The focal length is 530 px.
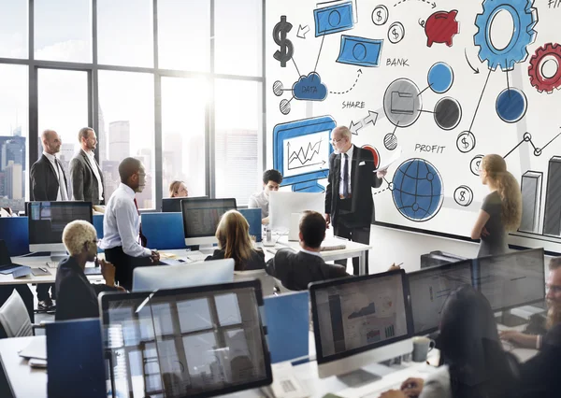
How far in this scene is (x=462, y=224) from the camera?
420cm

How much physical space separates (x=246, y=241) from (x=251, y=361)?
156 cm

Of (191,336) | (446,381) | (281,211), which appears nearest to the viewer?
(191,336)

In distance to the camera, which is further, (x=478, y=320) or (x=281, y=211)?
(x=281, y=211)

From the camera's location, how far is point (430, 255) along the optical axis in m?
3.34

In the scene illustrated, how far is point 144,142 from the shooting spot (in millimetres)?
6633

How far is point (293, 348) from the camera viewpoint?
192cm

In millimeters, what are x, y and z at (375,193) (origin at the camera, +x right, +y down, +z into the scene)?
(919, -50, 5102)

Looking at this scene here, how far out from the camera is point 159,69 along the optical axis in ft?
21.7

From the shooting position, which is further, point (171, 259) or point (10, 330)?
point (171, 259)

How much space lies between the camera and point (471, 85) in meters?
4.02

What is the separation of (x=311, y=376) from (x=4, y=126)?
214 inches

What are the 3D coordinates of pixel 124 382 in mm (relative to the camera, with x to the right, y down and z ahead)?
(-468, 553, 1586)

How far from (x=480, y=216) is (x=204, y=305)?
2.97 metres

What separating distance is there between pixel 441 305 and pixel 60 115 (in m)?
5.37

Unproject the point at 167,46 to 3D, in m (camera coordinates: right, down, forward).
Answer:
(-1.43, -1.94, 6.68)

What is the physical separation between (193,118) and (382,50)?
2.92 meters

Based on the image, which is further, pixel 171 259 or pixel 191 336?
pixel 171 259

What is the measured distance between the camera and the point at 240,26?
23.4 ft

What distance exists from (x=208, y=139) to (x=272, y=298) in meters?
5.45

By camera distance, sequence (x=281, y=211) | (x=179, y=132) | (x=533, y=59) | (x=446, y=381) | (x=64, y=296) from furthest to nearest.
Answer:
(x=179, y=132)
(x=281, y=211)
(x=533, y=59)
(x=64, y=296)
(x=446, y=381)

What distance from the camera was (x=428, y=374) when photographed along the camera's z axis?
1996 mm

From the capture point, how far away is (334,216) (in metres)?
5.15
